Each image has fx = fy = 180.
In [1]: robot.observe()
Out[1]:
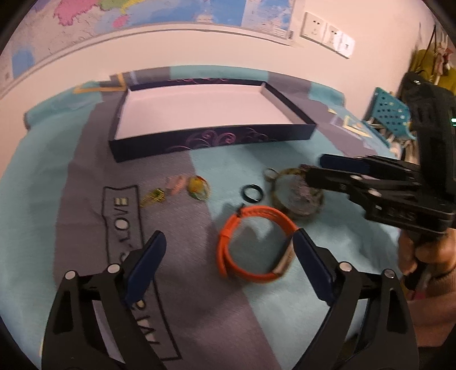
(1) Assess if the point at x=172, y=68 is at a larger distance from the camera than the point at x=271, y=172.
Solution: Yep
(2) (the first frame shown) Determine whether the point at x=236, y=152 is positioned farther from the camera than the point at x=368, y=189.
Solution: Yep
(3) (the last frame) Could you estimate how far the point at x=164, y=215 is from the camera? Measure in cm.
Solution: 14.7 centimeters
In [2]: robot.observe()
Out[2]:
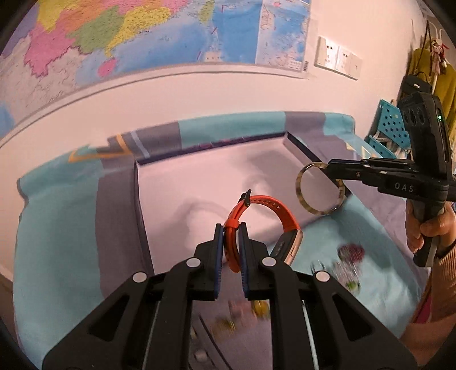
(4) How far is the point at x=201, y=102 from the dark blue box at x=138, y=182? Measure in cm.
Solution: 19.5 centimeters
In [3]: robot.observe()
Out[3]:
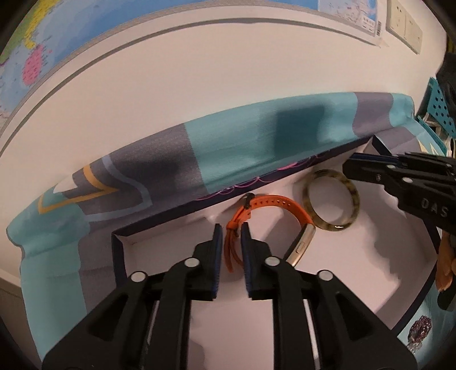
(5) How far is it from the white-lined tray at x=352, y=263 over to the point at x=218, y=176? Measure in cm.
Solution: 16.8 centimeters
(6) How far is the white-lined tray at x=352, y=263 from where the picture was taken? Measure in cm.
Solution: 11.4 centimeters
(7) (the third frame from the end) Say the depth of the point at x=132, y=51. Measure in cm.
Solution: 25.6 centimeters
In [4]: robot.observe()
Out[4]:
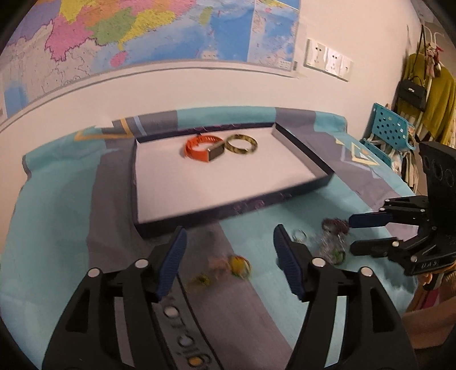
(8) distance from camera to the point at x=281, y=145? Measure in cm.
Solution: 35.8 centimeters
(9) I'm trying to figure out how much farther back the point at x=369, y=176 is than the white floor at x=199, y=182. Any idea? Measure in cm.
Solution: 7.3 centimeters
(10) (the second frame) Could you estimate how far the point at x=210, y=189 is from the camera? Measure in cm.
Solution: 25.4 centimeters
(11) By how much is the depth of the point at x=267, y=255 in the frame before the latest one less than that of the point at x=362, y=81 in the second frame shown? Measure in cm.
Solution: 34.6 centimeters
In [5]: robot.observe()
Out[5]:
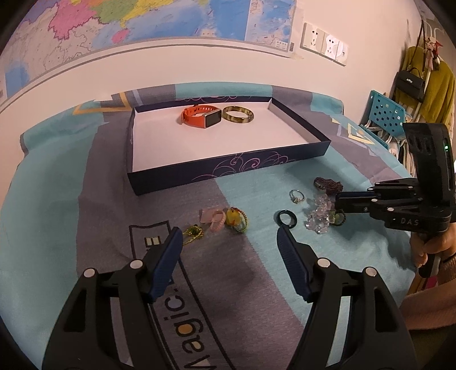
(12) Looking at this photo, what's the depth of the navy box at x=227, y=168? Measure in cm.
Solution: 20.0 centimeters
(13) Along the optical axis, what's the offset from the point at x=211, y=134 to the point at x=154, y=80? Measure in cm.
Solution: 4.2 centimeters
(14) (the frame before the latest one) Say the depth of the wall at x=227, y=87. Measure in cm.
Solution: 36.0 centimeters
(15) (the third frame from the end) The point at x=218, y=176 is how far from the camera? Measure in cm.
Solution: 19.9 centimeters
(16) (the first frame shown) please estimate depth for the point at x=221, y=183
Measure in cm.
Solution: 18.1 centimeters
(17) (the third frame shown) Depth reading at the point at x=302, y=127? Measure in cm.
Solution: 19.5 centimeters
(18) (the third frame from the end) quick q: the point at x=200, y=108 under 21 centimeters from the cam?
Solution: Yep
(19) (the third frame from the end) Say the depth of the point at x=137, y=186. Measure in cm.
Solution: 17.4 centimeters
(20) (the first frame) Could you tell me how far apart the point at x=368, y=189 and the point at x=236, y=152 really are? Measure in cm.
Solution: 15.7 centimeters
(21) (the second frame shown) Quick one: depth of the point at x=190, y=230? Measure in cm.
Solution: 20.6 centimeters
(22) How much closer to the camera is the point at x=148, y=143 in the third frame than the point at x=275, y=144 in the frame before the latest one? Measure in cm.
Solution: 20.0 centimeters
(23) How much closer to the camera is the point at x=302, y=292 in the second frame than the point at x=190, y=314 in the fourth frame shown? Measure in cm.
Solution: 6.1 centimeters
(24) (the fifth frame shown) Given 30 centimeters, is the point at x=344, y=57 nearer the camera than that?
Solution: Nope
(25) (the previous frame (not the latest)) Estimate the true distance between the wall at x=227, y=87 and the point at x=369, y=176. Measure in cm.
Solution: 39.5 centimeters
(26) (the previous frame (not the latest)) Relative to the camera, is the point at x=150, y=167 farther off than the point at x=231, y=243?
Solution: Yep
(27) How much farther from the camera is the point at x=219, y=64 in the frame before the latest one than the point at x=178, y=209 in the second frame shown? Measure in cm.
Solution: 8.9 centimeters
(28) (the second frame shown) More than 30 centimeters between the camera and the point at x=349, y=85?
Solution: Yep
